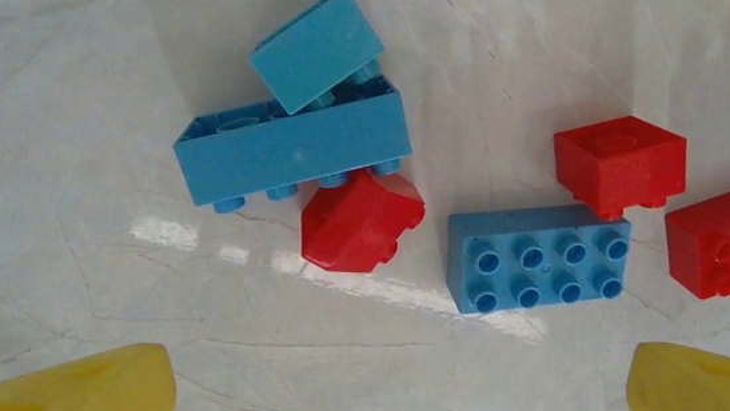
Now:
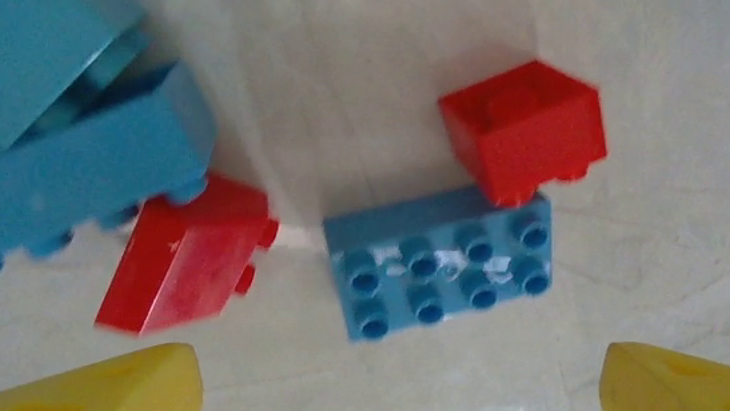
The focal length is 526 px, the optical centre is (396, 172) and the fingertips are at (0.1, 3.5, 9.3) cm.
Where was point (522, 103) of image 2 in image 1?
[624, 143]
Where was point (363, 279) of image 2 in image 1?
[489, 259]
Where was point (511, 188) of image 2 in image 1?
[610, 205]
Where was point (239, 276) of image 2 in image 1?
[389, 248]
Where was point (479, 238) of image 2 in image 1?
[577, 242]
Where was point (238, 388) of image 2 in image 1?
[349, 348]
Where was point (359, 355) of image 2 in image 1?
[450, 335]
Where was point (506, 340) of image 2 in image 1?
[567, 344]
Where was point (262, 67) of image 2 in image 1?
[437, 90]
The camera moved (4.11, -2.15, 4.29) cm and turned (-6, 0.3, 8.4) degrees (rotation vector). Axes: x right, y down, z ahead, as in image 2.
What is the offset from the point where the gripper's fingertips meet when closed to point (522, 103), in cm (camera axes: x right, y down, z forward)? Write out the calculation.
In image 1: (624, 143)
Lens distortion: small
Corrected for the turn = (624, 143) rotated by (6, -0.3, -8.4) degrees = (613, 54)
Shift in x = 613 − 522 = 91 px
Pixels from centre = 613 − 396 = 217 px
Depth = (focal length × move right − pixels from centre × move ahead) / shift = (526 × 4.11 − 217 × 4.29) / 91 = (2161.86 − 930.93) / 91 = 1230.93 / 91 = 13.5 cm
Right of the camera = (x − centre x) × depth / focal length = (522 − 396) × 13.5 / 526 = 3.2 cm
Down from the camera = (y − centre y) × depth / focal length = (103 − 172) × 13.5 / 526 = -1.8 cm
From the fingertips = (right, down, depth) − fingertips = (3.2, -1.8, 13.5) − (0.1, 3.5, 9.3) = (3.1, -5.3, 4.2) cm
Between the fingers? no
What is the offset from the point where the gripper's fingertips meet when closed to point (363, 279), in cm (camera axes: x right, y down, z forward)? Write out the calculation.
In image 1: (489, 259)
Lens distortion: small
Corrected for the turn = (489, 259) rotated by (6, -0.3, -8.4) degrees = (493, 189)
Shift in x = 493 − 363 = 130 px
Pixels from centre = 493 − 396 = 97 px
Depth = (focal length × move right − pixels from centre × move ahead) / shift = (526 × 4.11 − 97 × 4.29) / 130 = (2161.86 − 416.13) / 130 = 1745.73 / 130 = 13.4 cm
Right of the camera = (x − centre x) × depth / focal length = (363 − 396) × 13.4 / 526 = -0.8 cm
Down from the camera = (y − centre y) × depth / focal length = (279 − 172) × 13.4 / 526 = 2.7 cm
From the fingertips = (right, down, depth) − fingertips = (-0.8, 2.7, 13.4) − (0.1, 3.5, 9.3) = (-0.9, -0.8, 4.1) cm
Between the fingers? no
